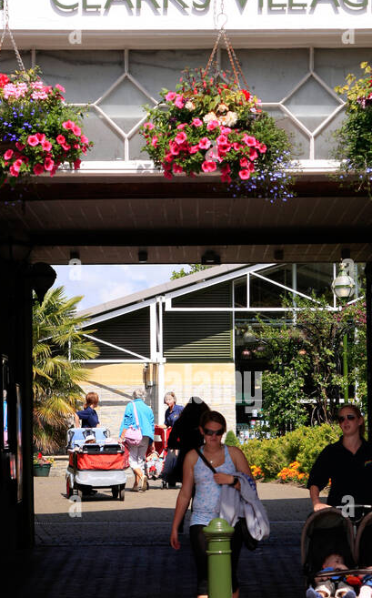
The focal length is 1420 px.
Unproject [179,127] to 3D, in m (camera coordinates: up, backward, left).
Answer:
(1.08, -9.21, 0.04)

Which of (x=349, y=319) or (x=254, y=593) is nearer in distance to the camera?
(x=254, y=593)

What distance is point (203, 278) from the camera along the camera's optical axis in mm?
39094

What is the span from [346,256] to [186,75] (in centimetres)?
819

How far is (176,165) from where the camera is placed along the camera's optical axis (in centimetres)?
925

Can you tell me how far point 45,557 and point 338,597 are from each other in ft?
25.7

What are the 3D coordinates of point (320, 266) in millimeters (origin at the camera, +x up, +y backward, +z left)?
(896, -39315, -3706)

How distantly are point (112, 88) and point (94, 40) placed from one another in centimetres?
35

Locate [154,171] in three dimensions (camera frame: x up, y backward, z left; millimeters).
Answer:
(868, -9879, 217)

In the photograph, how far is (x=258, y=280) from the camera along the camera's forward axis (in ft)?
131

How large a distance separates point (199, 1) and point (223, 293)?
29875 millimetres

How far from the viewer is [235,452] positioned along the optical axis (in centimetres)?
1074

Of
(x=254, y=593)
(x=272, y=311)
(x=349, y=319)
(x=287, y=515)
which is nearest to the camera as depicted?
(x=254, y=593)

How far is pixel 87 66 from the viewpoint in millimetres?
10098

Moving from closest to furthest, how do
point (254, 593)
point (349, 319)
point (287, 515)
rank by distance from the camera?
1. point (254, 593)
2. point (287, 515)
3. point (349, 319)

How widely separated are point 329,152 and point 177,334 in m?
30.1

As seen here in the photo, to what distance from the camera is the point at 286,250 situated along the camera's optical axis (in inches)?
674

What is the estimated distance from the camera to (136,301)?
39.6 m

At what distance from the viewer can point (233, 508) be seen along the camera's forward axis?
1044cm

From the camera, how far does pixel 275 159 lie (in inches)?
368

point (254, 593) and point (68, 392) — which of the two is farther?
point (68, 392)

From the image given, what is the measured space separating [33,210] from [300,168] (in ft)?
14.8

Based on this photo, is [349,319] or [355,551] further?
[349,319]
